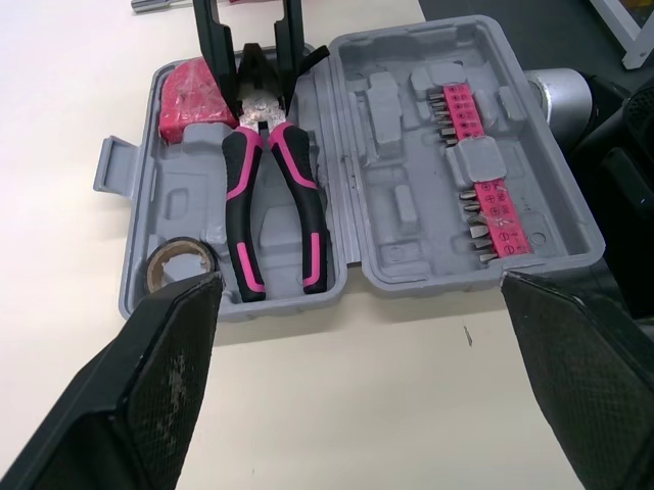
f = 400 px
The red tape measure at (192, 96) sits 26.7 centimeters from the camera.
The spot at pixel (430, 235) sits 22.1 centimeters from the camera.
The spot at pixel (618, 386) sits 6.1 centimeters from the camera.
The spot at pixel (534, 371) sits 8.6 centimeters from the camera.
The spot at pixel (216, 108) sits 26.2 centimeters from the camera.
